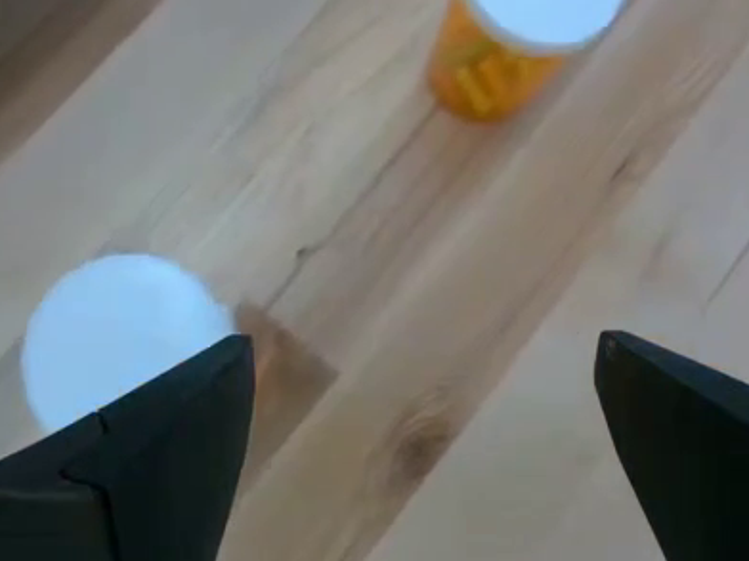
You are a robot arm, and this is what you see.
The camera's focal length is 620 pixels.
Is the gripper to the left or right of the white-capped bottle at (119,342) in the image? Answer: Right
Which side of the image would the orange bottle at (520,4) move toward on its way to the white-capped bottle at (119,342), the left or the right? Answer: Left
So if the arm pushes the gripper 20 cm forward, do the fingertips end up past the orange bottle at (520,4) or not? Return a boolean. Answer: True
